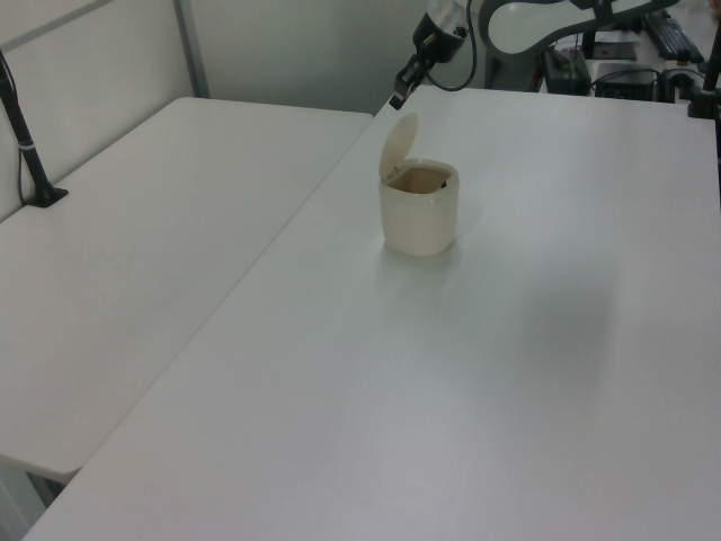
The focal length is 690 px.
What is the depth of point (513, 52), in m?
0.921
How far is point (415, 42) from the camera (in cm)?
107.9
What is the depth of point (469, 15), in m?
1.007
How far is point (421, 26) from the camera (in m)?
1.063
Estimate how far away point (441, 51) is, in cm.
106.5
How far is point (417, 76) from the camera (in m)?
1.114
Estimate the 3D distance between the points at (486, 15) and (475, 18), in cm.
10.1
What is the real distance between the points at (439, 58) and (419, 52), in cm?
3.3
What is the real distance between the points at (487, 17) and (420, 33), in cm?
17.1
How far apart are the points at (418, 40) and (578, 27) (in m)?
0.272
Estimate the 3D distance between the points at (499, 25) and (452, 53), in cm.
18.0
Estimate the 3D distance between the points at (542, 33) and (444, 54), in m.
0.208
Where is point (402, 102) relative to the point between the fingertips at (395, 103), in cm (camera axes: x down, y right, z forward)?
0.2, 1.1, -1.8
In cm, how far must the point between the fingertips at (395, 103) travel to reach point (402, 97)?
3.2
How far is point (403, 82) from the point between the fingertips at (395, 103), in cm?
10.1
